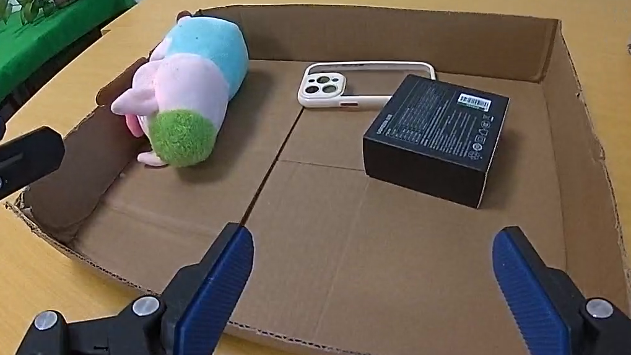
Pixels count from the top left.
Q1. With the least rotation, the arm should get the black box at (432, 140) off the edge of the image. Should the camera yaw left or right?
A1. left

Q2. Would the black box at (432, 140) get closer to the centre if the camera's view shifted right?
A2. yes

